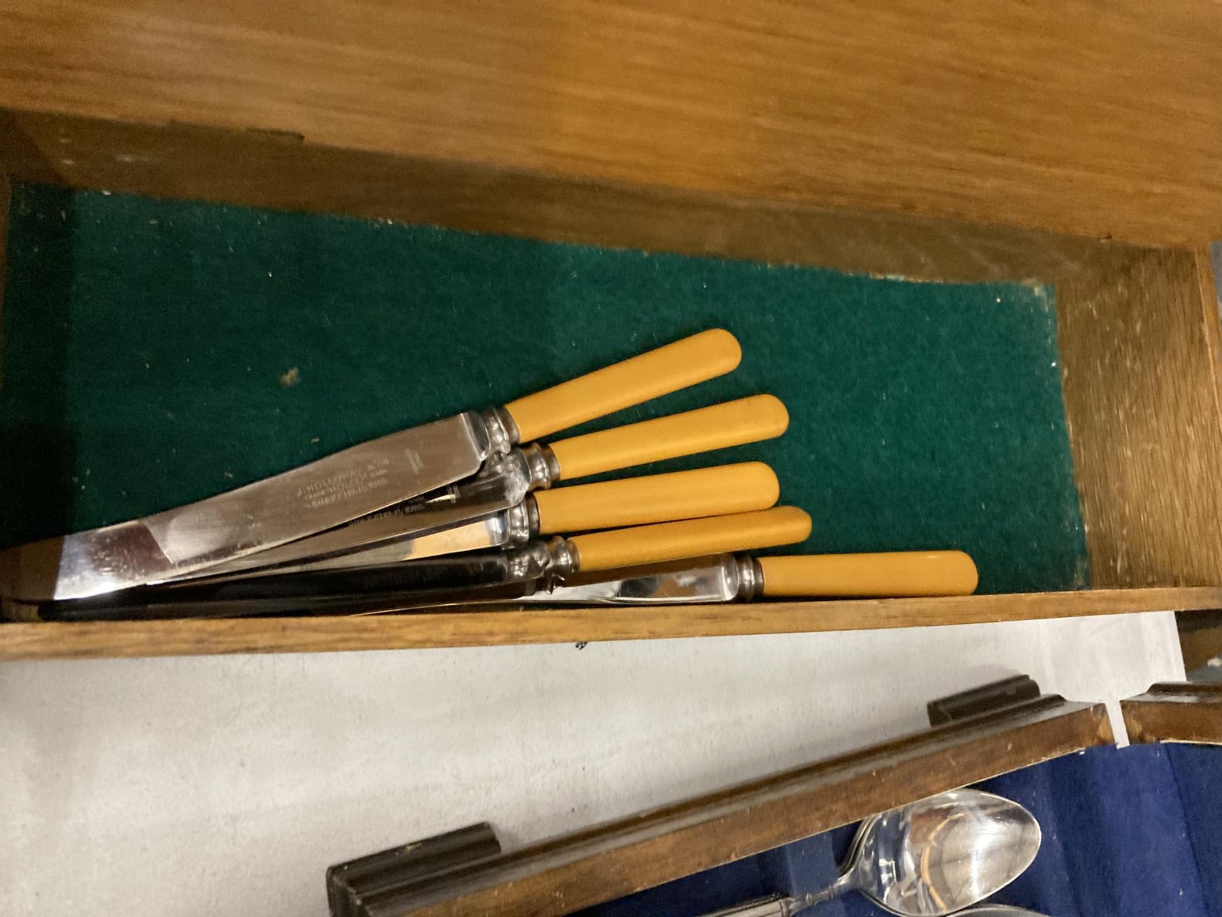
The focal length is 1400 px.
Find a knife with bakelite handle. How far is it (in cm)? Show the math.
Location: (443, 574)
Edges: (9, 611), (809, 525)
Size in pixels = sqrt((809 - 9)**2 + (611 - 525)**2) = 805 px
Real size ~ 23.8 cm
Distance from the camera = focal length * real size / size in pixels = 1400 * 23.8 / 805 = 41.4 cm
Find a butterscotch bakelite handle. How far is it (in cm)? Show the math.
Location: (657, 499)
Edges: (540, 514), (778, 482)
Size in pixels = sqrt((778 - 540)**2 + (514 - 482)**2) = 240 px
Real size ~ 7.6 cm
Distance from the camera = focal length * real size / size in pixels = 1400 * 7.6 / 240 = 44.3 cm
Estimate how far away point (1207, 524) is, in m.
0.495
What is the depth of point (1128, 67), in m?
0.381
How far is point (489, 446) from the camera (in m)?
0.427
